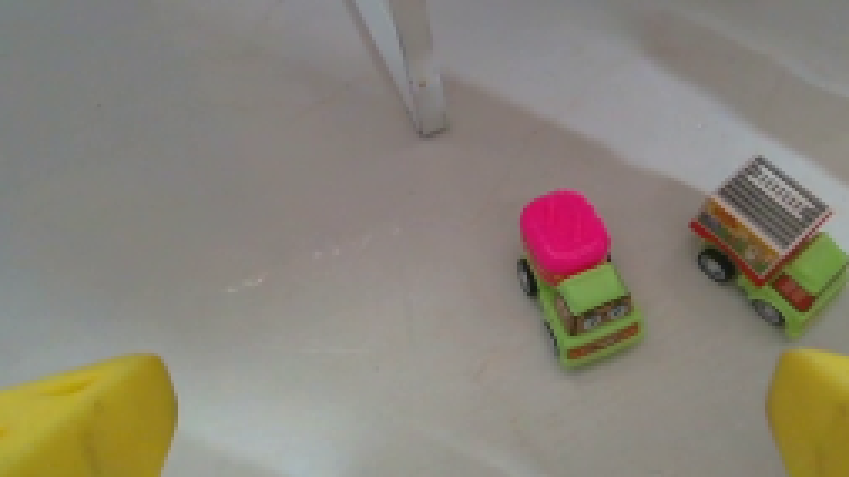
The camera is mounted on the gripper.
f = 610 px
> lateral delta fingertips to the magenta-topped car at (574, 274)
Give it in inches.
1.3 right
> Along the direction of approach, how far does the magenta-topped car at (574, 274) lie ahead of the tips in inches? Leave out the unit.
3.4
